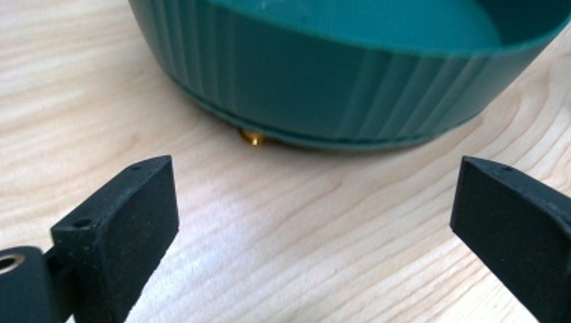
The scene depth at pixel <218, 50> is 0.150 m.
Given pixel <47, 101> and pixel <497, 231>, the farther one from the lens is pixel <47, 101>.
Along the camera's viewing axis, pixel <405, 135> is 0.176 m out.
From the camera's viewpoint, the closer of pixel <562, 47> and pixel <138, 106> is pixel <138, 106>.
The scene depth at pixel <385, 230> is 0.182 m.
As the crow flies, pixel <218, 50> to pixel <138, 106> is 0.102 m.
